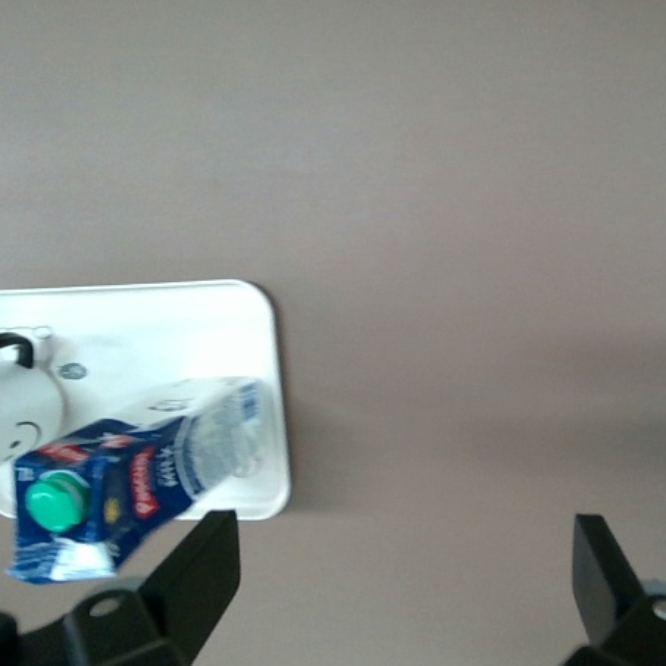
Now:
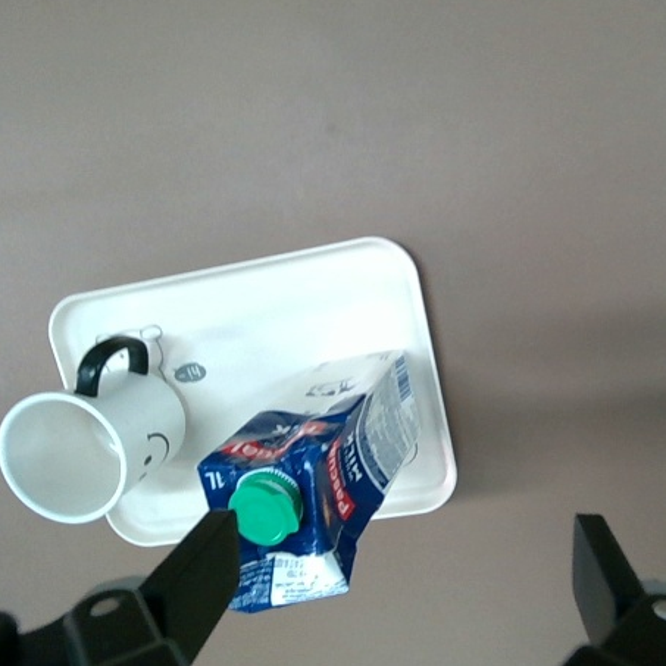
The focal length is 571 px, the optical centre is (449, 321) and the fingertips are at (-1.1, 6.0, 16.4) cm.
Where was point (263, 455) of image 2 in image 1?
[74, 457]
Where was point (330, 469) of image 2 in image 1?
[132, 475]
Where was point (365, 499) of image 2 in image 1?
[173, 502]
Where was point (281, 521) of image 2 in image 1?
[68, 513]
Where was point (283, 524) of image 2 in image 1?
[69, 516]
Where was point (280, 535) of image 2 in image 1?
[65, 525]
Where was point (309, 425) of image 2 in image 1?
[119, 438]
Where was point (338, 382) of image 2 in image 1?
[181, 401]
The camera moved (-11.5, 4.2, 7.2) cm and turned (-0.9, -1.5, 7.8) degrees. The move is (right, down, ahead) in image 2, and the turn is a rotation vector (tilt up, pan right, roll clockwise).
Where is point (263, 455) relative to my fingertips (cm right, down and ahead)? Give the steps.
Same point in image 1: (74, 457)
Lens distortion: small
Corrected for the turn = (74, 457) rotated by (0.9, 1.5, -7.8) degrees = (117, 493)
Shift in x = 117 - 263 = -146 px
Pixels from centre = 117 - 449 = -332 px
Depth = (focal length · move right - pixels from centre · move ahead) / shift = (571 · (-11.5) - (-332) · 7.2) / (-146) = (-6566.5 - (-2390.4)) / (-146) = -4176.1 / (-146) = 28.6 cm
Right of the camera = (x - centre x) · depth / focal length = (263 - 449) · 28.6 / 571 = -9.3 cm
Down from the camera = (y - centre y) · depth / focal length = (455 - 321) · 28.6 / 571 = 6.7 cm
From the fingertips = (right, down, depth) - fingertips = (-9.3, 6.7, 28.6) - (-1.1, 6.0, 16.4) = (-8.2, 0.7, 12.2) cm
Would closing now pinch that exact spot? no
